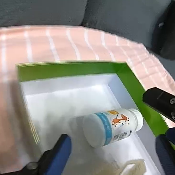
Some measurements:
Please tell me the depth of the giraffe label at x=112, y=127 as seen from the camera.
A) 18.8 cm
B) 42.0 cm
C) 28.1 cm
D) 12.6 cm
A)
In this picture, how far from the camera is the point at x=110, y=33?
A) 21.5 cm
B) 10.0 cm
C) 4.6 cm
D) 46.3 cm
D)
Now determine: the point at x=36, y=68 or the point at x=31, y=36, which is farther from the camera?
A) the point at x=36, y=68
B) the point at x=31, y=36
B)
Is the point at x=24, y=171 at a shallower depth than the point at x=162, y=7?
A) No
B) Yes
B)
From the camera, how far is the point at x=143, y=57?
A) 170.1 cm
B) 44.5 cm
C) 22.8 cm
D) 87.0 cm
B)
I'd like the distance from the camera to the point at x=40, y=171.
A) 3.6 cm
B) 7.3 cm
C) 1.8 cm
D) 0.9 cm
B)
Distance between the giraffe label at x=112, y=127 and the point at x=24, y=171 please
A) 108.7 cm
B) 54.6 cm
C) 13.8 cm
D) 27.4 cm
C)
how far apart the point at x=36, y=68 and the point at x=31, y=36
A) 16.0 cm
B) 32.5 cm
A)
